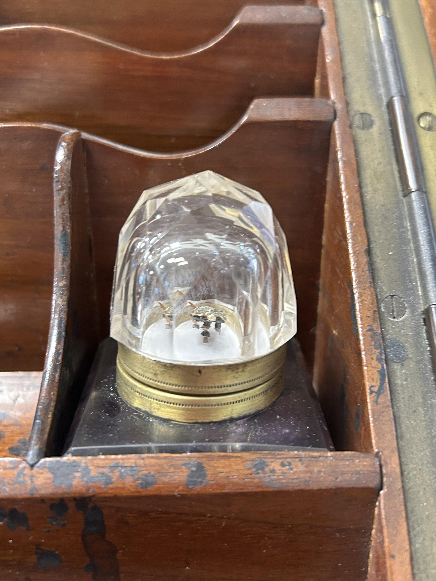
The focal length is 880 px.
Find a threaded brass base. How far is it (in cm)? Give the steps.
Pixel: (199, 387)
Opposite edges: (117, 386), (282, 387)
Apparent span = sqrt((282 - 117)^2 + (387 - 386)^2) = 165 px
Actual span ≈ 3.4 cm
Distance from the camera = focal length * actual span / apparent span = 880 * 3.4 / 165 = 18.1 cm
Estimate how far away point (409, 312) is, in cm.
18.3
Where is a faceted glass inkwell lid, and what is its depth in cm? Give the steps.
Pixel: (203, 275)
Opposite edges: (190, 176), (213, 364)
Apparent span = sqrt((213 - 190)^2 + (364 - 176)^2) = 189 px
Actual span ≈ 4.3 cm
Distance from the camera = focal length * actual span / apparent span = 880 * 4.3 / 189 = 20.0 cm
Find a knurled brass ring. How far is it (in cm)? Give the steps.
Pixel: (197, 402)
Opposite edges: (121, 397), (274, 400)
Apparent span = sqrt((274 - 121)^2 + (400 - 397)^2) = 153 px
Actual span ≈ 3.2 cm
Distance from the camera = focal length * actual span / apparent span = 880 * 3.2 / 153 = 18.4 cm
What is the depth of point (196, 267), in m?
0.198
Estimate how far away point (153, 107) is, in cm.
23.4
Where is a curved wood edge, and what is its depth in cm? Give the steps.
Pixel: (65, 304)
Opposite edges: (56, 451), (79, 132)
Apparent span = sqrt((79 - 56)^2 + (451 - 132)^2) = 320 px
Actual span ≈ 7.0 cm
Distance from the camera = focal length * actual span / apparent span = 880 * 7.0 / 320 = 19.2 cm
